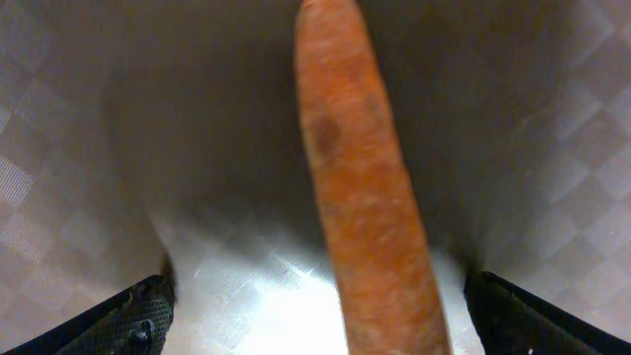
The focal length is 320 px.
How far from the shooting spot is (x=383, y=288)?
0.226 ft

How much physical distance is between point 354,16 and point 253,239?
6.3cm

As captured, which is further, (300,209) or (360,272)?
(300,209)

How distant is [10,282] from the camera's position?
0.313 ft

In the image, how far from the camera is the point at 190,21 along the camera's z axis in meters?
0.075

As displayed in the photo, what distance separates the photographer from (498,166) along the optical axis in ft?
0.282

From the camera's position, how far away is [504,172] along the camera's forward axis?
8.7cm

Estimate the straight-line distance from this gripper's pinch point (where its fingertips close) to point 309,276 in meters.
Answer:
0.005

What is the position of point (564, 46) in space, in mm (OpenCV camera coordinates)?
(60, -32, 77)

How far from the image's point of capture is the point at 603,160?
86mm

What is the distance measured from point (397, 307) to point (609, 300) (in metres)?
0.080

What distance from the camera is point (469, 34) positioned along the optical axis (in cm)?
7.6

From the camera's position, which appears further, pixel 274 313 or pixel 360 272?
pixel 274 313

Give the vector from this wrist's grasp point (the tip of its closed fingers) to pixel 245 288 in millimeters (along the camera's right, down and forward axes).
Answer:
(-21, 0, 2)

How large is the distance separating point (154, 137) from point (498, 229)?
0.098 m

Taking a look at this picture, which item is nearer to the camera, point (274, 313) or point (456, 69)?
point (456, 69)

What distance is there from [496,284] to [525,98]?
0.049m

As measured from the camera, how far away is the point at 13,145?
0.083 metres

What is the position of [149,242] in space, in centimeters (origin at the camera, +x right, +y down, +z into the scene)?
(-4.9, 1.8, 9.2)

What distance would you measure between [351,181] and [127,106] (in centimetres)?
6.0

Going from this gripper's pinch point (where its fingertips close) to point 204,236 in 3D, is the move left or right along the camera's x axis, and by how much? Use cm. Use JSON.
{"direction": "left", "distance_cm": 3.2}

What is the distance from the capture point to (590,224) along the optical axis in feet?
0.300

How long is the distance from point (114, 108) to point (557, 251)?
0.129 m

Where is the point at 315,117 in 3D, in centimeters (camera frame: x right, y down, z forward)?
(-0.1, -1.2, 6.5)
